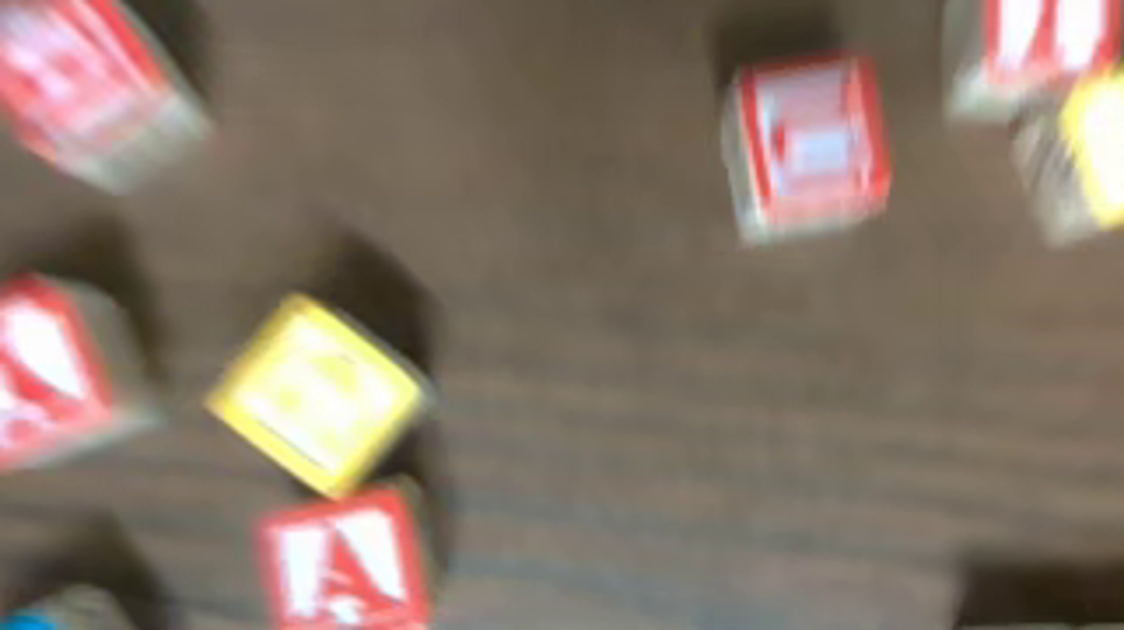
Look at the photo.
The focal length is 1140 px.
> From this photo, how wide is the yellow cube @ (316, 397) in cm? Answer in JSON.
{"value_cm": 3}
> What's the distance from my viewpoint to the yellow cube @ (316, 397) in cm? Answer in JSON.
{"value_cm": 24}
